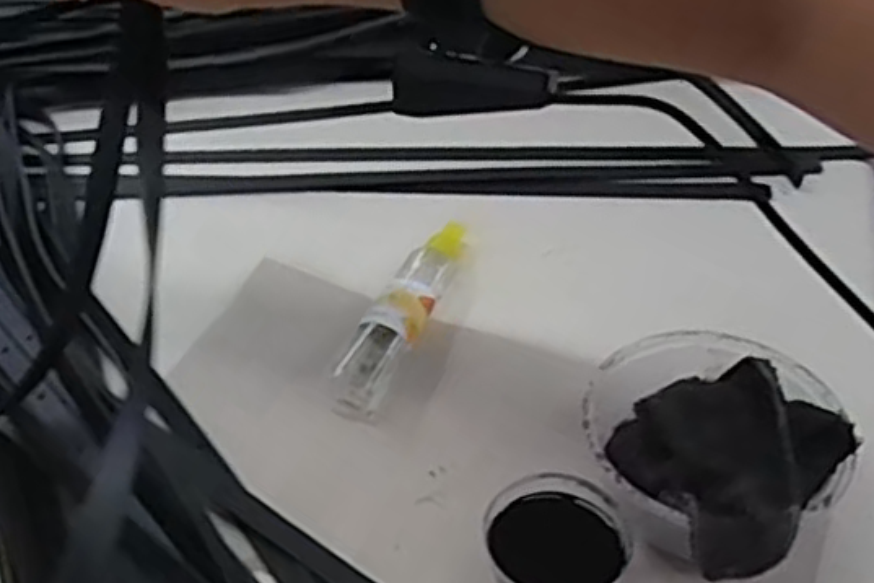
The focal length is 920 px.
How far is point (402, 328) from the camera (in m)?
0.56
